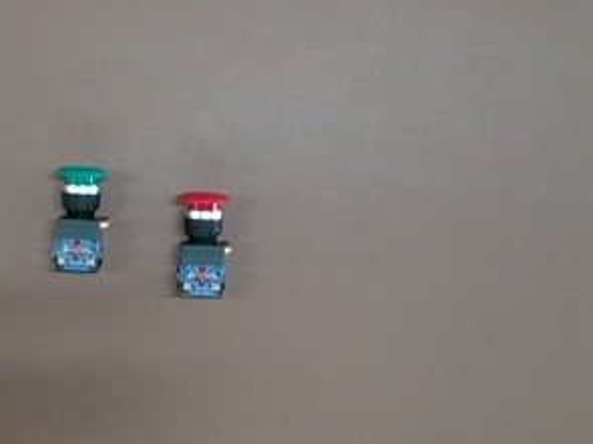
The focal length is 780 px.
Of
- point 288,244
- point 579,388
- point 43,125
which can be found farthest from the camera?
point 579,388

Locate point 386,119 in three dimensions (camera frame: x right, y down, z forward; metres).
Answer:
(0.069, -0.080, 0.624)

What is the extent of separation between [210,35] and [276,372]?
270mm

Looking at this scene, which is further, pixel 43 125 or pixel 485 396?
pixel 485 396

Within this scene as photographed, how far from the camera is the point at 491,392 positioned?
65.4cm

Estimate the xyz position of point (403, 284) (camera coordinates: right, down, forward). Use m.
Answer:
(0.082, 0.049, 0.636)

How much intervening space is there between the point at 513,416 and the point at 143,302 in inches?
12.27

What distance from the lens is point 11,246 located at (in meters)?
0.581

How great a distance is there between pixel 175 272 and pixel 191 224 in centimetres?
4.8

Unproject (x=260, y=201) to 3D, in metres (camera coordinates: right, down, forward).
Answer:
(-0.030, -0.016, 0.612)

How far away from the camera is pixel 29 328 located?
58.8 cm

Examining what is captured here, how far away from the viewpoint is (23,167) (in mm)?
578

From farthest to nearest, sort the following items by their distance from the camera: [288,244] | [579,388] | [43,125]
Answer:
[579,388], [288,244], [43,125]

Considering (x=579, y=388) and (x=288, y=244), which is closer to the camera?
(x=288, y=244)

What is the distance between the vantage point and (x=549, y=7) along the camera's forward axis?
0.638 meters

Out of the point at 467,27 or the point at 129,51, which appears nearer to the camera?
the point at 129,51

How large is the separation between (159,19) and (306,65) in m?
0.119

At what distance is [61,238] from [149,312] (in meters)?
0.093

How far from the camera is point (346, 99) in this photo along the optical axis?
2.025 ft

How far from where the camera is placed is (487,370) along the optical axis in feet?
2.140

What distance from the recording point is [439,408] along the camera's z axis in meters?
0.648

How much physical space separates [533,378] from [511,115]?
0.212 meters

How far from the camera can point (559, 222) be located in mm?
653
